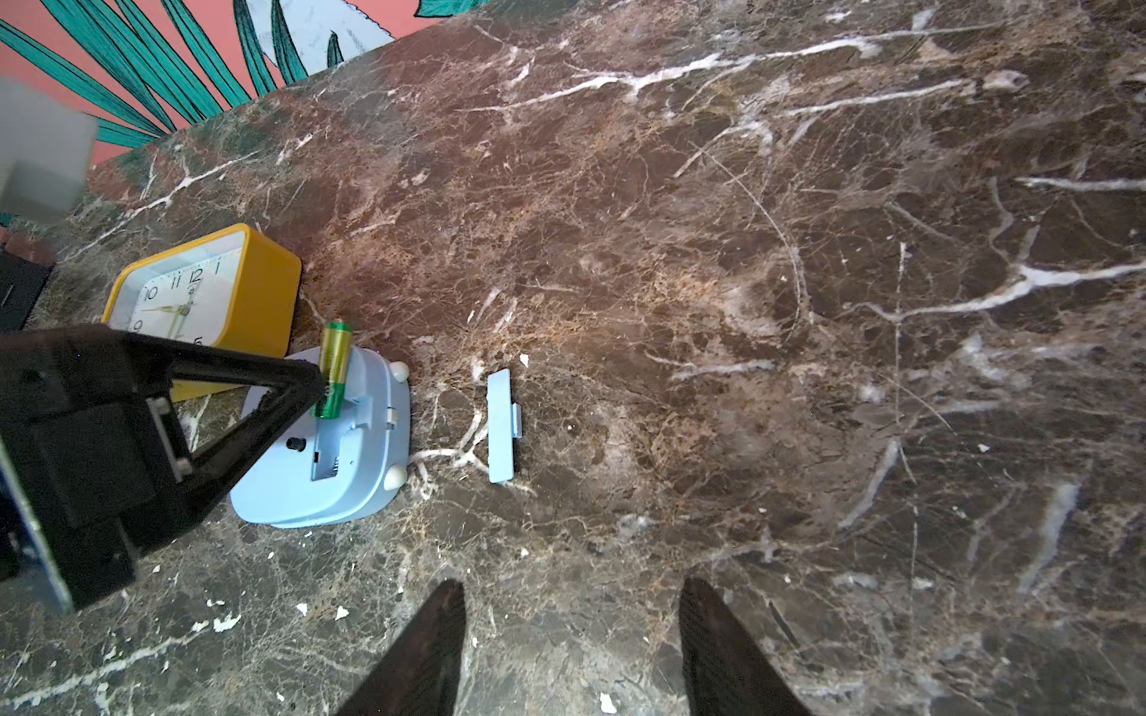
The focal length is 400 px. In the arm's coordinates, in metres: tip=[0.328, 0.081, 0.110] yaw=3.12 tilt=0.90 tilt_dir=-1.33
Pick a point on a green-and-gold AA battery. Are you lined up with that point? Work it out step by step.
Green-and-gold AA battery: pixel (336, 334)
Spot straight below the gripper: (636, 573)
Error right in the image ≈ -0.135 m
Error up in the image ≈ 0.101 m
Image right, in the arm's axes = (cos(yaw), sin(yaw)) = (cos(3.12), sin(3.12)) = (-1.000, 0.022)
Image up, in the arm's axes = (-sin(yaw), cos(yaw)) = (-0.022, -1.000)
Move = error right * image right + error up * image up = -0.135 * (-1.000, 0.022) + 0.101 * (-0.022, -1.000) = (0.133, -0.104) m
Goal = tip + move = (0.328, 0.081) + (0.133, -0.104) = (0.461, -0.023) m
Distance to move = sqrt(0.133^2 + (-0.104)^2) = 0.169 m
Lined up (within 0.02 m)? 0.169 >= 0.02, so no
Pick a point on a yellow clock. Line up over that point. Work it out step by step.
Yellow clock: pixel (212, 292)
Spot straight below the gripper: (636, 573)
Error right in the image ≈ -0.301 m
Error up in the image ≈ 0.172 m
Image right, in the arm's axes = (cos(yaw), sin(yaw)) = (cos(3.12), sin(3.12)) = (-1.000, 0.022)
Image up, in the arm's axes = (-sin(yaw), cos(yaw)) = (-0.022, -1.000)
Move = error right * image right + error up * image up = -0.301 * (-1.000, 0.022) + 0.172 * (-0.022, -1.000) = (0.297, -0.179) m
Goal = tip + move = (0.328, 0.081) + (0.297, -0.179) = (0.625, -0.098) m
Distance to move = sqrt(0.297^2 + (-0.179)^2) = 0.347 m
Lined up already (within 0.02 m)? 0.347 >= 0.02, so no
